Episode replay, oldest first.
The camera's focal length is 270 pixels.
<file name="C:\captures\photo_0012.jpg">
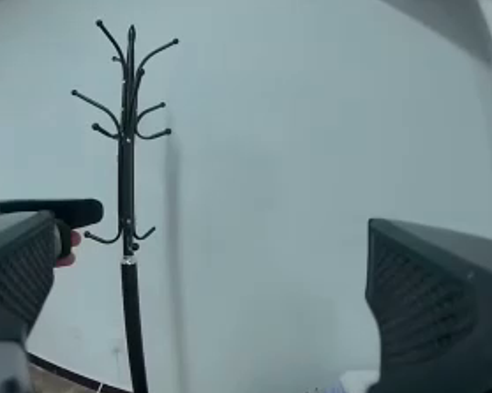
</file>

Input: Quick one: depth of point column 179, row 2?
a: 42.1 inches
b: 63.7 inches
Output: a: 42.1 inches
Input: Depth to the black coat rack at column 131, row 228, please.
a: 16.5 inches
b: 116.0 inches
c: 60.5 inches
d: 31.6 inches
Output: d: 31.6 inches
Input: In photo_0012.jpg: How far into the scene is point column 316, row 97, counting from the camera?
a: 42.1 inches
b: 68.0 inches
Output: a: 42.1 inches
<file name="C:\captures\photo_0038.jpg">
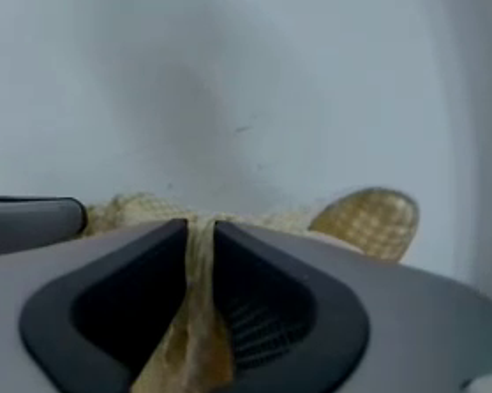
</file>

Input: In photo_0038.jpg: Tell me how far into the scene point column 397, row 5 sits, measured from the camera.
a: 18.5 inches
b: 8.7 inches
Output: a: 18.5 inches
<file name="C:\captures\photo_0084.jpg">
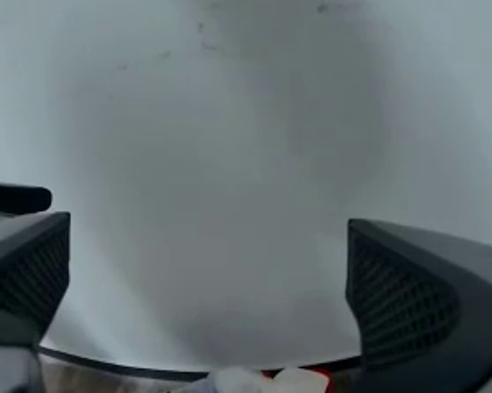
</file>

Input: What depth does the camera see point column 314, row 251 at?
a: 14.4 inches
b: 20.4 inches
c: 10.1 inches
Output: b: 20.4 inches
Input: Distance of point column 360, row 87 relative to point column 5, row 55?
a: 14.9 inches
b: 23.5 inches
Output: b: 23.5 inches
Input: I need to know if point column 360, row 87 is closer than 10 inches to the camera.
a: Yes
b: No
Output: b: No
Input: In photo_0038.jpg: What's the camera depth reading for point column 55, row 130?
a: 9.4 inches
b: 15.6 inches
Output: b: 15.6 inches
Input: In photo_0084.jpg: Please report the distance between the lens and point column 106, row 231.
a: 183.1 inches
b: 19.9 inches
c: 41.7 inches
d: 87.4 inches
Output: b: 19.9 inches
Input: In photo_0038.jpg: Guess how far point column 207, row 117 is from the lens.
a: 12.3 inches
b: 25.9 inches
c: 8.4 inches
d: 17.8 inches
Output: d: 17.8 inches
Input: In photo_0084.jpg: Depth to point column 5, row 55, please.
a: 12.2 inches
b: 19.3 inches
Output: a: 12.2 inches
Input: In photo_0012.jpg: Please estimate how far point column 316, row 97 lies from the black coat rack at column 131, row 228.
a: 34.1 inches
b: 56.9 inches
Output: a: 34.1 inches
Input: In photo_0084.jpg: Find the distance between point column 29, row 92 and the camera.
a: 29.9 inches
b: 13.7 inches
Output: b: 13.7 inches
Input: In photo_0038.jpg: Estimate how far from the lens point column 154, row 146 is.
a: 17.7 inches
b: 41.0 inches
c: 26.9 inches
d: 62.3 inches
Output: a: 17.7 inches
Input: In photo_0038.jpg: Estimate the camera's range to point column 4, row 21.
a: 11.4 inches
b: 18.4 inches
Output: a: 11.4 inches
